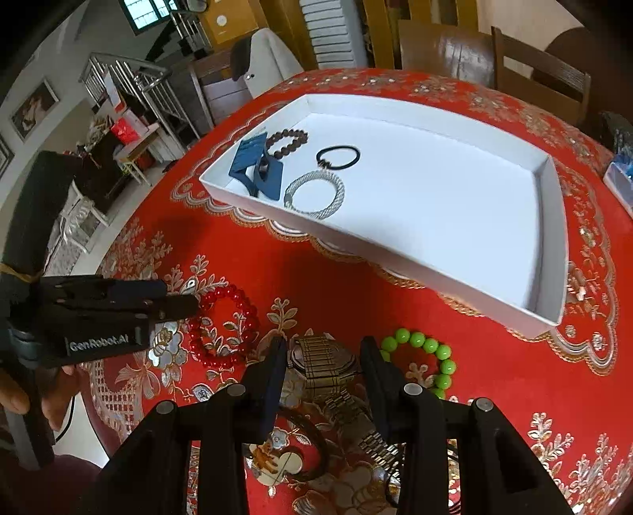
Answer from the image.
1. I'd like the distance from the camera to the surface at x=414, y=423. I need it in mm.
61 mm
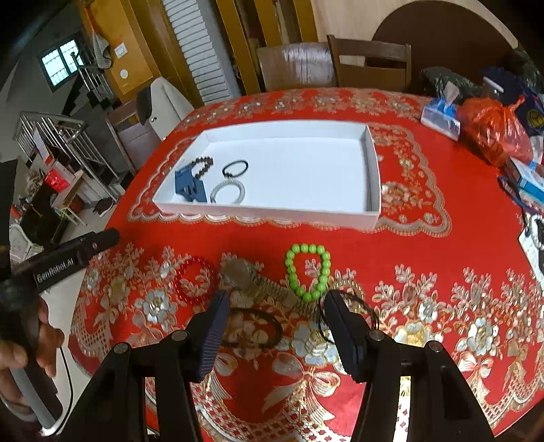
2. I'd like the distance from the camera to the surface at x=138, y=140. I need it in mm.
817 mm
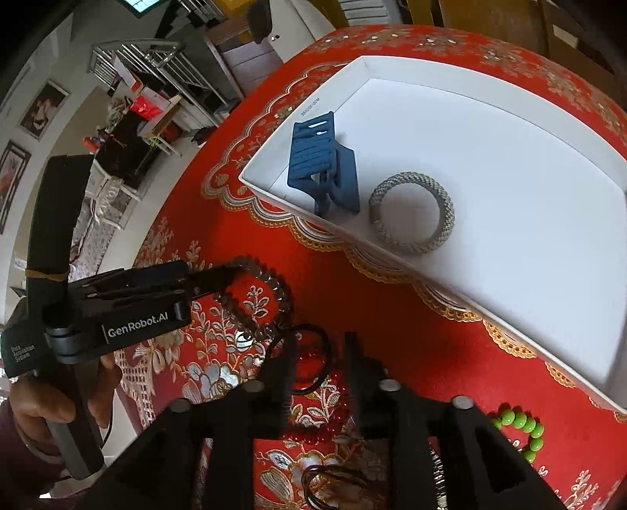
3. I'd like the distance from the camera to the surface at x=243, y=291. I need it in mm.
179 mm
